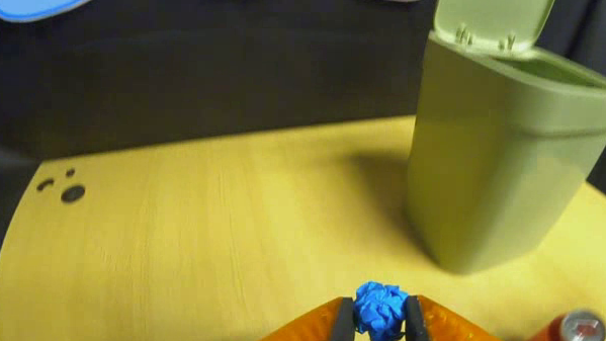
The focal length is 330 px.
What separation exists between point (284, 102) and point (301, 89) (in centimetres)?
4.0

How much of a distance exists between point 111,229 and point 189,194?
138 mm

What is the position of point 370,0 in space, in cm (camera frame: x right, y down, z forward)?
(9.3, -30.5, 43.9)

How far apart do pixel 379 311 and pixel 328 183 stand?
37.5 cm

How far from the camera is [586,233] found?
1.217 feet

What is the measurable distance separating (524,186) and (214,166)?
45.1 centimetres

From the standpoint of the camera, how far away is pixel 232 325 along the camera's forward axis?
0.968ft

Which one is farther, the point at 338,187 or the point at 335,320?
the point at 338,187

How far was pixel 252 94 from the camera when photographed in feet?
1.709

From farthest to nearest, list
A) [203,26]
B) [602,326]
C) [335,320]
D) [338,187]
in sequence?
[338,187] → [203,26] → [602,326] → [335,320]

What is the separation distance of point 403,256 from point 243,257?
19.5cm

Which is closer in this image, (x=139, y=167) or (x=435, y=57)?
(x=435, y=57)

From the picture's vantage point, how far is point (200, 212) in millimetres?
439

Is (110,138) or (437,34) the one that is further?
(110,138)

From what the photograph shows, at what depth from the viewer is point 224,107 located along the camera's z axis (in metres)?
0.524

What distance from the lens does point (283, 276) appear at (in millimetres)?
353

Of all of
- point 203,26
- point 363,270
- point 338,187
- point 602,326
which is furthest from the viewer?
point 338,187

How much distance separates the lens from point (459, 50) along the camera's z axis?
0.273 metres

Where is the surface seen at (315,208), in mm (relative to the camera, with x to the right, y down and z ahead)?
(16, 61, 451)

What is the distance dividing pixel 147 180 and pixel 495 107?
1.640ft

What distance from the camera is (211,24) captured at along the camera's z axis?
1.327 feet

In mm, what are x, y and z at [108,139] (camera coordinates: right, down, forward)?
(-346, -55, 493)

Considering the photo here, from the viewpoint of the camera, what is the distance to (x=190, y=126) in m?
0.535
